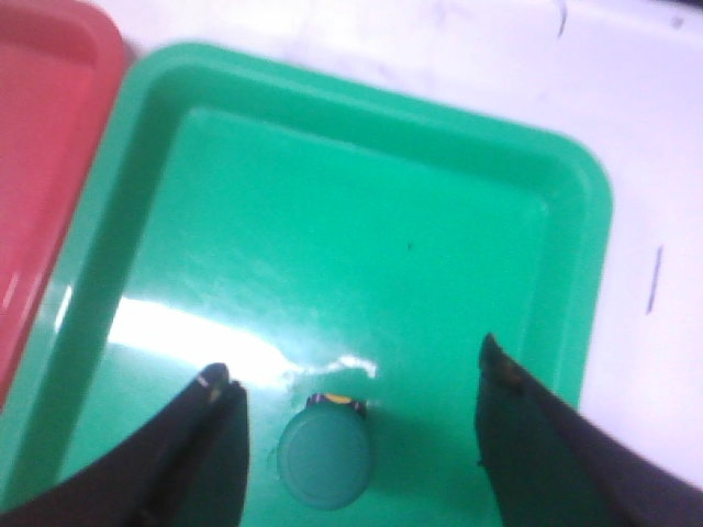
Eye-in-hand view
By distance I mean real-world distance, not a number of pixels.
the point at [625, 261]–the point at [337, 124] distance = 17.5cm
range to the point at [491, 235] = 29.9cm
range offset the point at [337, 124] behind the point at [302, 461] = 9.6cm
